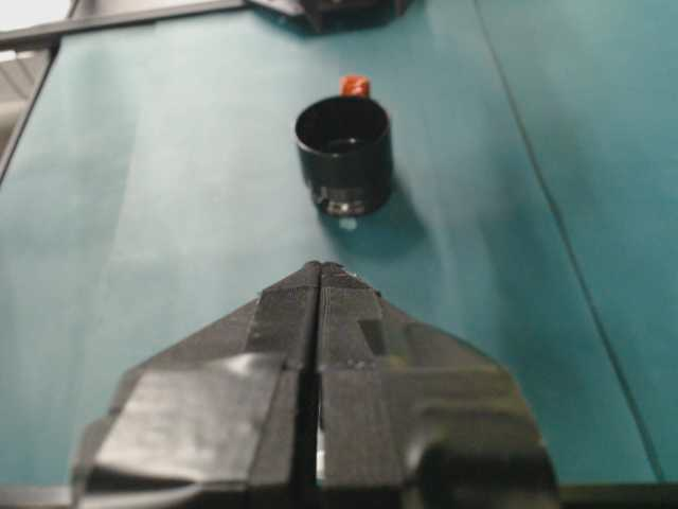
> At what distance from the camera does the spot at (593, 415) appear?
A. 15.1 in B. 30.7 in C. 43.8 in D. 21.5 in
A. 15.1 in
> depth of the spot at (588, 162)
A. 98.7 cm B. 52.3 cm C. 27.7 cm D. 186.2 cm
B. 52.3 cm
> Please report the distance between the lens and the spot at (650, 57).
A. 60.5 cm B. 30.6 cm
A. 60.5 cm
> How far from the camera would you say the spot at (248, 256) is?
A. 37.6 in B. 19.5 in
B. 19.5 in
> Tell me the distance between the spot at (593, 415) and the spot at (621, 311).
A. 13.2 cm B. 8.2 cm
B. 8.2 cm
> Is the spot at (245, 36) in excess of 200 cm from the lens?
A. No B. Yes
A. No
